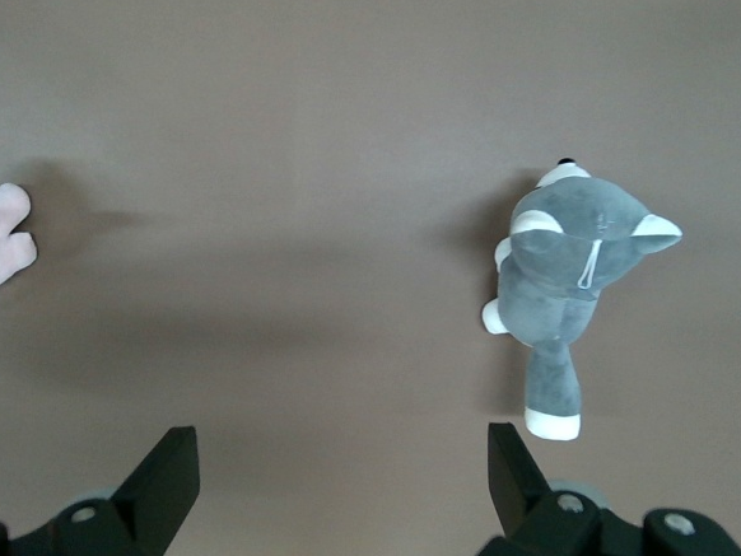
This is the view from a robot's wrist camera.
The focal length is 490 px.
How far does the hand have to reach forward to get level with the toy located at (581, 230) (centimetres)? 25.1
L/R offset to the toy located at (581, 230) from the tips (centimetres)? Use signs: + is right. 18.4
Looking through the gripper camera, what's the vertical distance between the gripper's aim line and the toy located at (581, 230) (centimetres)? Use signs: + is down. -4.9
